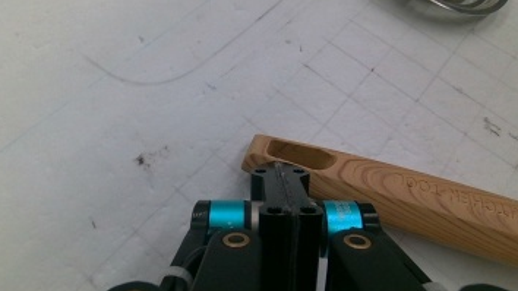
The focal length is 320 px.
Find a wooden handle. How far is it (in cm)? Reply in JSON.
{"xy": [498, 228], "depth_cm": 9.3}
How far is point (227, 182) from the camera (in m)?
0.116
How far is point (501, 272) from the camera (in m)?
0.112
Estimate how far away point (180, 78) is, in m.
0.132
